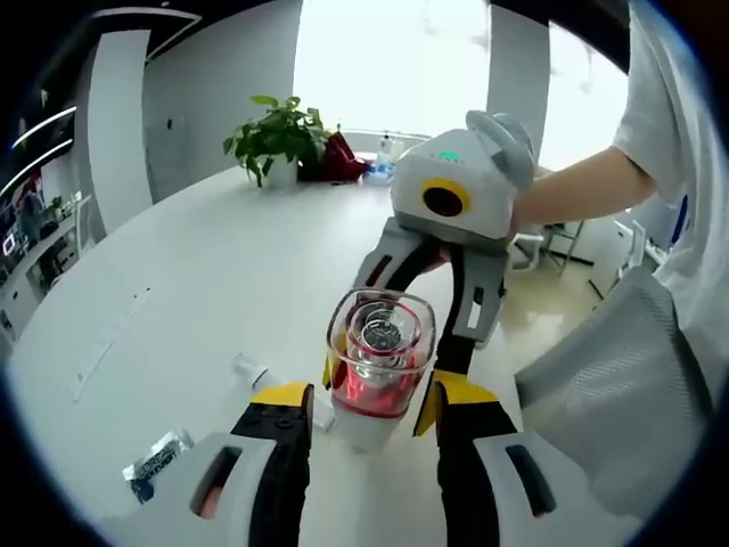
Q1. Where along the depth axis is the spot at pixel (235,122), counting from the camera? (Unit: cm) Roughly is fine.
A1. 186

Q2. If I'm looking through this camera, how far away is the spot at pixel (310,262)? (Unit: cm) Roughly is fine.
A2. 40

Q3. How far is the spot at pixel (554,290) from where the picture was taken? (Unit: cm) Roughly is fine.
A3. 172

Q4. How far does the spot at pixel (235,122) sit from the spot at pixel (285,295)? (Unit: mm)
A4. 2551

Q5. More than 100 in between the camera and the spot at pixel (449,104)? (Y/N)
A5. N

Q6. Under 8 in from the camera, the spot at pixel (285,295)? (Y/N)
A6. N

